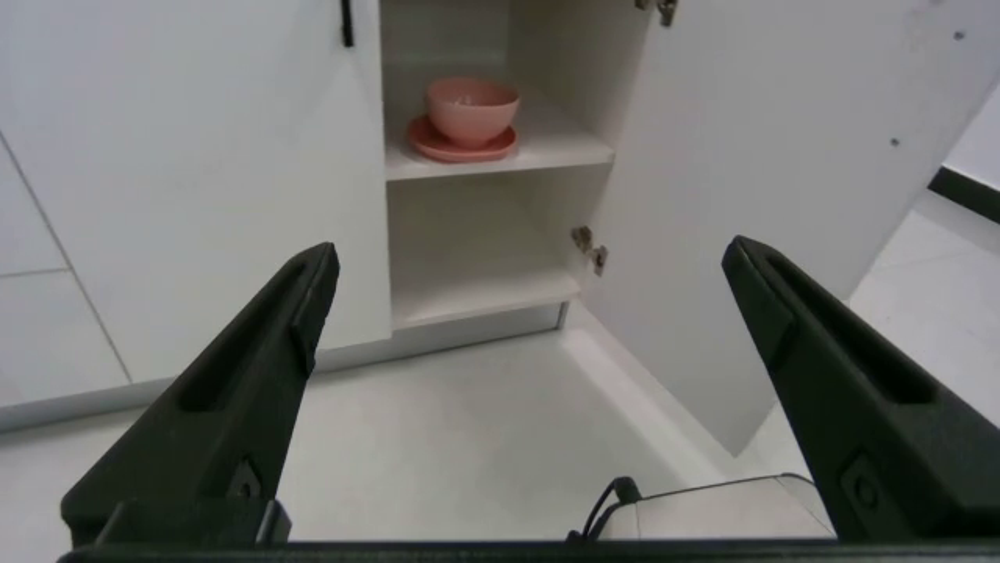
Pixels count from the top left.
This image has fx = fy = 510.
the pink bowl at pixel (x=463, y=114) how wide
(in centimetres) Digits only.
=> 12.6
